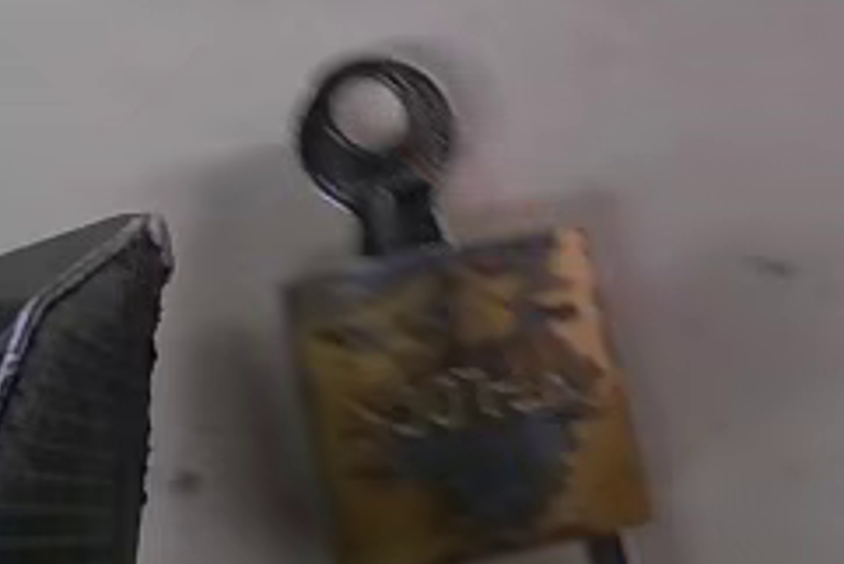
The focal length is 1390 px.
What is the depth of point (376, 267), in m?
0.104
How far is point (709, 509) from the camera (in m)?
0.106
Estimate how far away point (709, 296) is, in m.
0.112
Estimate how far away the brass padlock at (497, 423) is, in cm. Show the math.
True size ≈ 2.3 cm
Opposite edges: (321, 460), (626, 397)
Size in pixels = √((626 − 321)² + (460 − 397)²) = 311 px
Depth = focal length × true size ÷ size in pixels = 1390 × 2.3 ÷ 311 = 10.3 cm
